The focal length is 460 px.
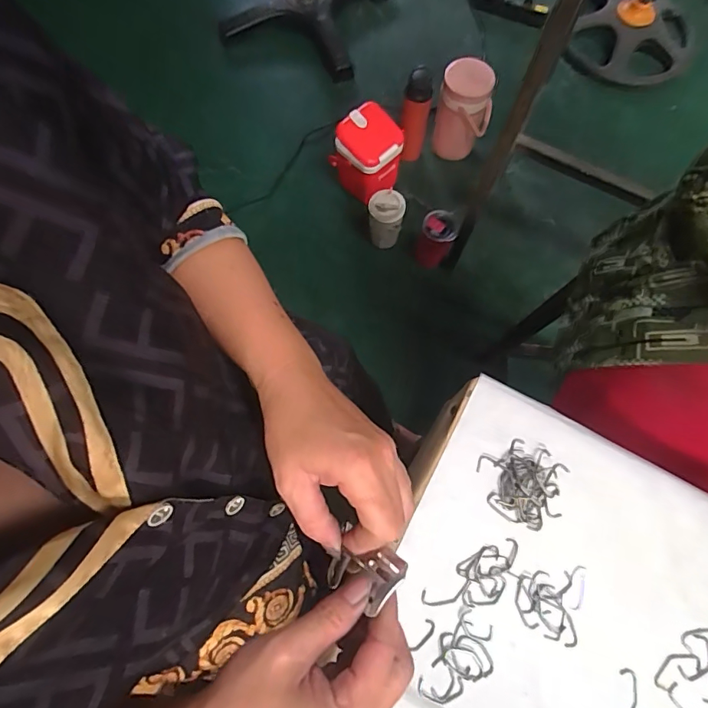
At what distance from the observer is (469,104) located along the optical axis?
4.213 feet

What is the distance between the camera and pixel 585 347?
574 mm

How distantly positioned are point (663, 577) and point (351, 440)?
0.32 metres

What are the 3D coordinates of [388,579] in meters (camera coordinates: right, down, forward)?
(0.019, 0.126, 0.260)

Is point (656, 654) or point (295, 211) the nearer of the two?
point (656, 654)

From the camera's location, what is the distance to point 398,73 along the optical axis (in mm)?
1564

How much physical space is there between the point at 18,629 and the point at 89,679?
0.177ft

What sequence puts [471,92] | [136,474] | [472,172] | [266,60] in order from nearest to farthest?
1. [136,474]
2. [471,92]
3. [472,172]
4. [266,60]

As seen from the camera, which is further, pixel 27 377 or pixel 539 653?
pixel 539 653

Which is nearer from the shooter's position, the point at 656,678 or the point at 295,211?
the point at 656,678

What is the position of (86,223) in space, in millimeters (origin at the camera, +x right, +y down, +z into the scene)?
(-105, -51, 183)

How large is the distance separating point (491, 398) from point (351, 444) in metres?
0.21

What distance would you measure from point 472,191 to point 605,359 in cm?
100.6

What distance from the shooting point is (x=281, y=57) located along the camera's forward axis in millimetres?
1714

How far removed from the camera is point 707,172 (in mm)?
383

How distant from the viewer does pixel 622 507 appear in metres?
0.40

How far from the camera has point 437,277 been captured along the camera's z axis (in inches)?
54.55

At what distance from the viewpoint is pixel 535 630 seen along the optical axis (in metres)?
0.37

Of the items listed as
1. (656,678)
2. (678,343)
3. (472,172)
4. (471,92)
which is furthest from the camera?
(472,172)

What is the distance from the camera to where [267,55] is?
1.74m

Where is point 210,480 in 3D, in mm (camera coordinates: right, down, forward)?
(-83, 73, 267)

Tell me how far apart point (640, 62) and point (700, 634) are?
82.62 inches

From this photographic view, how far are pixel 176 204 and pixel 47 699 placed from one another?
0.28 meters
